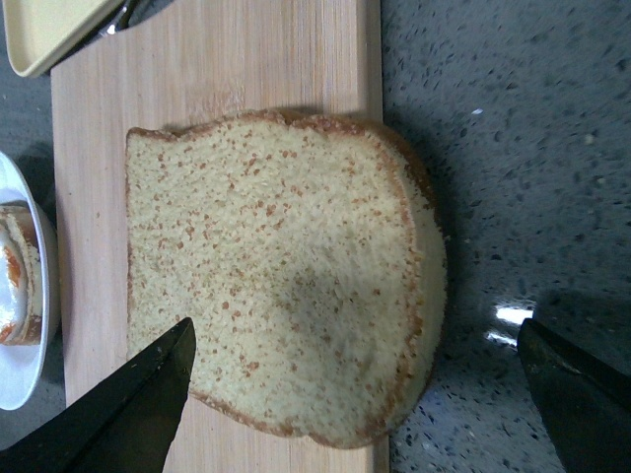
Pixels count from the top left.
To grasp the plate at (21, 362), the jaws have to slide left.
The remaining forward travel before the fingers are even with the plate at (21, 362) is 5.0 inches.
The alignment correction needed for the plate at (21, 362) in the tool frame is 8.9 inches to the left and 6.0 inches down.
